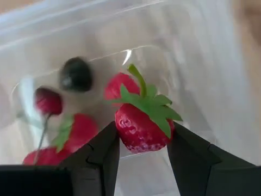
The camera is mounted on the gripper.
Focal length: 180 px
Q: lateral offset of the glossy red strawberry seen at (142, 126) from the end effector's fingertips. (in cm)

Left: 0.4 centimetres

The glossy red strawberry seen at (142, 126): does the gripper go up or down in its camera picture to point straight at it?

Up

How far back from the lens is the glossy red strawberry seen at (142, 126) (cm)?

Around 8.5 centimetres

